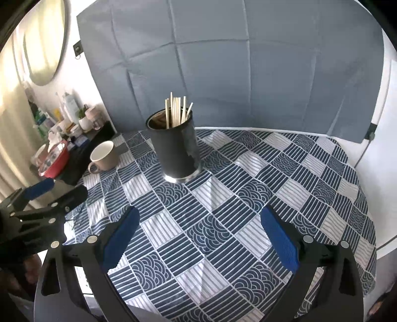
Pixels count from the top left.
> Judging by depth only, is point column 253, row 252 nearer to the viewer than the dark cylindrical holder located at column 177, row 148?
Yes.
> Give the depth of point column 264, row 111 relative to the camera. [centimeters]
45.2cm.
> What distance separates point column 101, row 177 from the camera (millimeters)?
I'd estimate 451mm.
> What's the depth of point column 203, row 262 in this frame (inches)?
Roughly 10.0in from the viewpoint.
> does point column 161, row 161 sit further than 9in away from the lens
Yes.
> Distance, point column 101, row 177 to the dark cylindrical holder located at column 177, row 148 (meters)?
Close to 0.323m.
